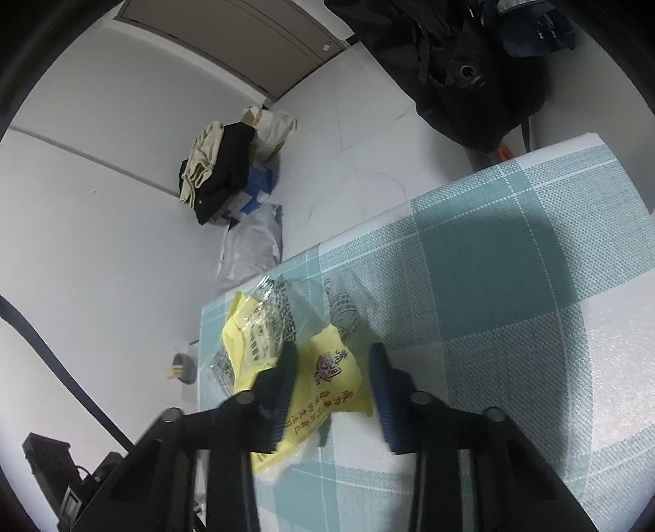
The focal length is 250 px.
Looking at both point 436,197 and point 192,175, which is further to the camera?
point 192,175

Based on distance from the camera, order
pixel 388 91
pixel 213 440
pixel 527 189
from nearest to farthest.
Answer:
1. pixel 213 440
2. pixel 527 189
3. pixel 388 91

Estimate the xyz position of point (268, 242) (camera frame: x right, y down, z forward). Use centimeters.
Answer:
(-24.7, -15.8, 93.3)

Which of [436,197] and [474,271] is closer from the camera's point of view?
[474,271]

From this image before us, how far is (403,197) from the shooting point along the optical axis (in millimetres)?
677

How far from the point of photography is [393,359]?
0.416 feet

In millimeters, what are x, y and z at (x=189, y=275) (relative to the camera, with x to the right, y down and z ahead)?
(-665, -41, 1038)

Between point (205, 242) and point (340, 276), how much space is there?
1186mm

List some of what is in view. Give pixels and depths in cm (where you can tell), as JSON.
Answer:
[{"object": "yellow wrapper", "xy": [328, 377], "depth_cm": 10.7}, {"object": "clear wrapper", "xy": [282, 303]}]

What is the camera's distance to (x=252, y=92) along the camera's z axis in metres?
1.694

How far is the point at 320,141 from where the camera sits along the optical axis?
1.059 metres

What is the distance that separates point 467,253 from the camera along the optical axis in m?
0.113

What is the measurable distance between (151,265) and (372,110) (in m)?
1.167

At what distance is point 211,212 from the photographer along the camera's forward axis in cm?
103.4

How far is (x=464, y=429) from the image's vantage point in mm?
63

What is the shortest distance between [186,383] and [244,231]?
64.0cm

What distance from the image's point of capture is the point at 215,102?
1.399 metres

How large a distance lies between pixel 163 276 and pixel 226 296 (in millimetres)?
914
